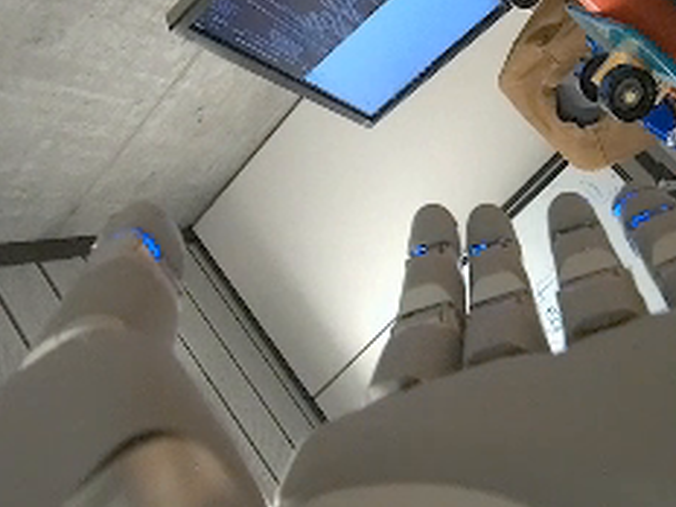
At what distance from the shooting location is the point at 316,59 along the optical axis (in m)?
1.045

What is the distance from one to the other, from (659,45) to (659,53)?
0.276 feet

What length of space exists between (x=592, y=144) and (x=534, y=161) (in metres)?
0.334

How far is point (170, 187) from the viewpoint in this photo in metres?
2.479

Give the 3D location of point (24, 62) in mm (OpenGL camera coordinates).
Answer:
(-747, 423, -1520)

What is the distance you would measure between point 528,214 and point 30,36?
1528mm

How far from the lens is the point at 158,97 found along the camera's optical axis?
78.84 inches

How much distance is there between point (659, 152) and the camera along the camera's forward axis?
1.934m

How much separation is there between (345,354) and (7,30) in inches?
64.86

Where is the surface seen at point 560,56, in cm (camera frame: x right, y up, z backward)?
(62.0, 50.7, -175.1)

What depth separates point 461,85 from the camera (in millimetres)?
2354

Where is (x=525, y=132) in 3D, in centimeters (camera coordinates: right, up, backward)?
(67.2, 40.3, -227.0)

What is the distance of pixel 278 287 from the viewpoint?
8.879ft

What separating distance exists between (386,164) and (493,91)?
0.477 meters

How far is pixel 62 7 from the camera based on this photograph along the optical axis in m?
1.467

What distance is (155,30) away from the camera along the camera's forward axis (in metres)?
1.751

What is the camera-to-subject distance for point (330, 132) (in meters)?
2.571

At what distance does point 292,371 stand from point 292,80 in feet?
5.917
